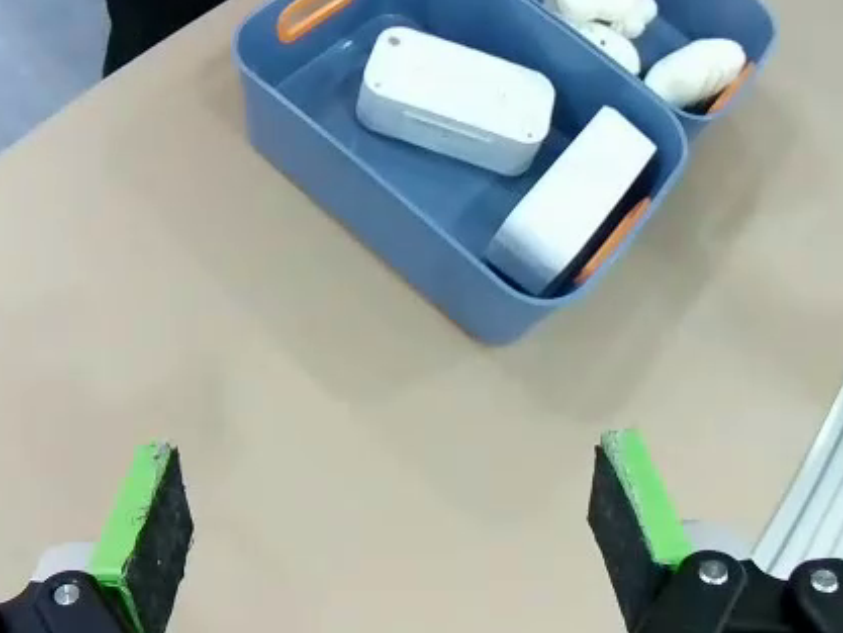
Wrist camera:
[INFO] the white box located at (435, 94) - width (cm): 8.0
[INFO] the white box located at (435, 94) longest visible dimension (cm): 13.7
